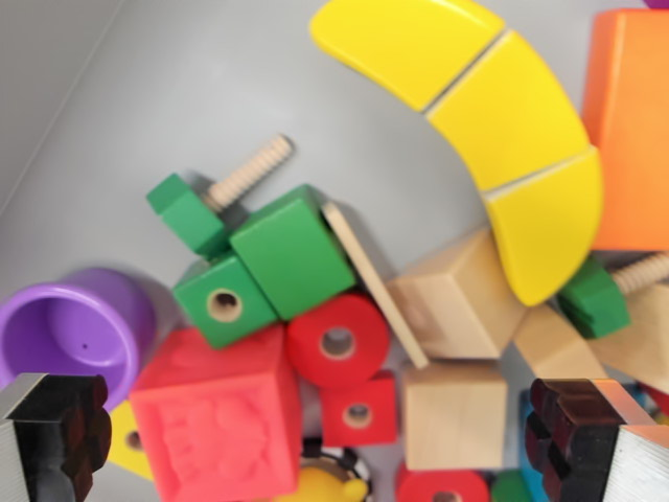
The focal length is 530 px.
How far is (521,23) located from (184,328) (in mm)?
195

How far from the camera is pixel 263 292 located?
212mm

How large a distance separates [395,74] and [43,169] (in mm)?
149

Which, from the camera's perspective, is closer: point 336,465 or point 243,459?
point 243,459

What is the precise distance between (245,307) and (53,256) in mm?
93

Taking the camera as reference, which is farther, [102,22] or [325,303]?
[325,303]

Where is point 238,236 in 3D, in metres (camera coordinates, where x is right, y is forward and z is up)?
(-0.040, 0.203, 0.006)

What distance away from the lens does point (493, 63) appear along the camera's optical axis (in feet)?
0.603

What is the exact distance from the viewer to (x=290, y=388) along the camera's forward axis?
0.227 m

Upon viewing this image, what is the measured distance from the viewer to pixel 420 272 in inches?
9.06

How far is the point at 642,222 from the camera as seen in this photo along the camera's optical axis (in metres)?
0.214

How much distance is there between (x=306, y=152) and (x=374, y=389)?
11.4cm

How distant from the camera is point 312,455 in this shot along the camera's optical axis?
26.0 centimetres

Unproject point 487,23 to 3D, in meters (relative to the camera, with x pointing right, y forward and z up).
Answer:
(0.049, 0.179, 0.077)

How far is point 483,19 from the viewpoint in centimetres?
17.9

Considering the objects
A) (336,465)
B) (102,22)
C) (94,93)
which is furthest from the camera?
(336,465)

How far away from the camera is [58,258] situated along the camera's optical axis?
0.236 meters

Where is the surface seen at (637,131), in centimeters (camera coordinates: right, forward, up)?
(11.2, 20.3, 4.6)

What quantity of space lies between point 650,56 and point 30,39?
211 mm

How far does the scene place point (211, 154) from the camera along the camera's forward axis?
22.4cm

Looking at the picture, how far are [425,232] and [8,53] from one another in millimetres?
165

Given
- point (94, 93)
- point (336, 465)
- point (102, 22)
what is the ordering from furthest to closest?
point (336, 465), point (94, 93), point (102, 22)

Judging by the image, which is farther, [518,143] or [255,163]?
[255,163]
